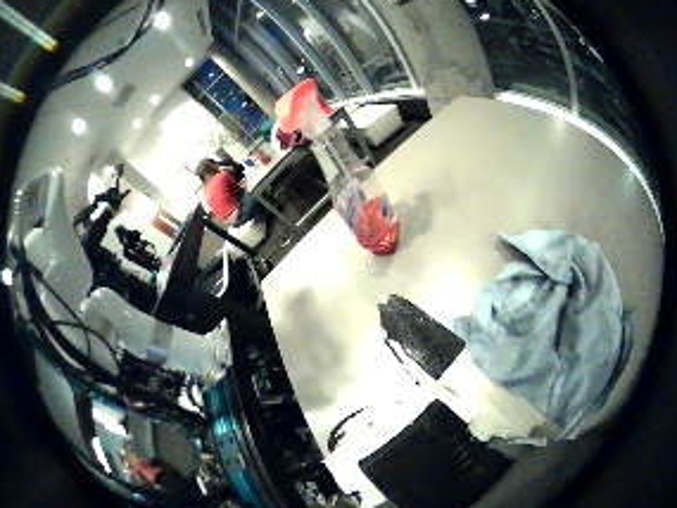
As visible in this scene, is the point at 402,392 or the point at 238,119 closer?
the point at 402,392

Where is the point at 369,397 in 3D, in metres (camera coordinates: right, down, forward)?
(0.045, 0.207, 0.215)

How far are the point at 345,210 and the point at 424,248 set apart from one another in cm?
15.1

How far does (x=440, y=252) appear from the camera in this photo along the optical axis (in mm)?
269

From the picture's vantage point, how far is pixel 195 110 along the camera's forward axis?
3.477 m

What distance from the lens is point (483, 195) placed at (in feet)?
0.866

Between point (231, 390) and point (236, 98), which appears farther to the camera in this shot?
point (236, 98)

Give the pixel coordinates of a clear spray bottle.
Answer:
(343, 174)

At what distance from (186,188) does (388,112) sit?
624.4 centimetres

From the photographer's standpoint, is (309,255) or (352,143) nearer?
(309,255)

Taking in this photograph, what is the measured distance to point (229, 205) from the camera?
1.671 metres

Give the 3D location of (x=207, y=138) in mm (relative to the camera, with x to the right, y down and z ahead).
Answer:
(-4042, -3567, 4141)

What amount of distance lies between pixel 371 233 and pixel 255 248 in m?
1.973

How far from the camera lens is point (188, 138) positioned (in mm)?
3816

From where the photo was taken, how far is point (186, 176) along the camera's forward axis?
4314mm

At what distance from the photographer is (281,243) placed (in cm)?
173.1

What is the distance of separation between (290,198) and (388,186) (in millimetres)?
1947

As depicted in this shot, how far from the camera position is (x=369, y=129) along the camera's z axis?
1480 millimetres
